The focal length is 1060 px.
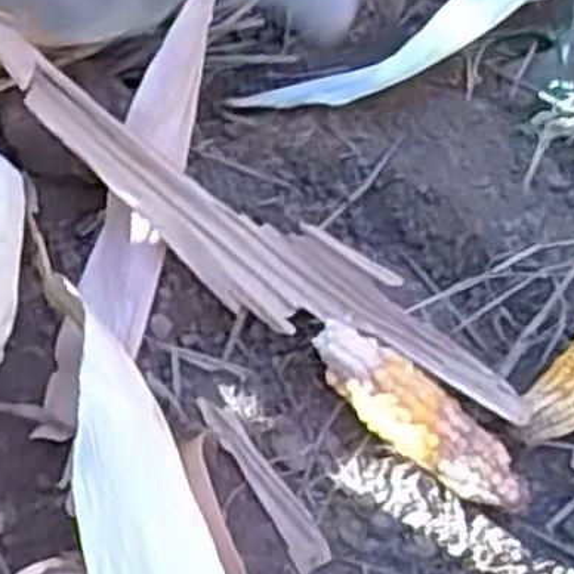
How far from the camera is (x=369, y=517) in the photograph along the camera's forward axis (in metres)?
0.50

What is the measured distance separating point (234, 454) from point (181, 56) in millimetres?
197

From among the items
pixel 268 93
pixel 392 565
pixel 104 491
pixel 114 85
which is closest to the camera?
pixel 104 491

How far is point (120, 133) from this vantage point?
1.674 feet

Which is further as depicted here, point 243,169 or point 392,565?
point 243,169

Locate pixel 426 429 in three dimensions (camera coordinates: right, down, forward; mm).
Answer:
(63, 64, 490)

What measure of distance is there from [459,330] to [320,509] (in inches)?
4.52

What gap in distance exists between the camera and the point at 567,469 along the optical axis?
52.6cm

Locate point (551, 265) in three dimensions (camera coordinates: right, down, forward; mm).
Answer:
(133, -11, 549)

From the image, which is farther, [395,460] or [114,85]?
[114,85]

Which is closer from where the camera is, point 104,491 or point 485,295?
point 104,491

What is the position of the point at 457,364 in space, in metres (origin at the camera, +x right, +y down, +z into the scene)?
(0.079, 0.036, 0.506)

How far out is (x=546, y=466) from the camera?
0.53 m

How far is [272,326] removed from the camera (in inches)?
19.99

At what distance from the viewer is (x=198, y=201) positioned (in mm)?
513

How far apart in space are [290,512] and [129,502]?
0.288ft

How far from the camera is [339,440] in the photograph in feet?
1.68

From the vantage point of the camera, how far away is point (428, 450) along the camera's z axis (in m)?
0.49

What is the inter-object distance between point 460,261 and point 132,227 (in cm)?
16.7

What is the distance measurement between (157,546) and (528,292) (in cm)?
22.9

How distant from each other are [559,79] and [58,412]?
1.129 ft

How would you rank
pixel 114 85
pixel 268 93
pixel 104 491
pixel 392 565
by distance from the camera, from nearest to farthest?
pixel 104 491
pixel 392 565
pixel 114 85
pixel 268 93

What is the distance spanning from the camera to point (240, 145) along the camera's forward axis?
23.08 inches
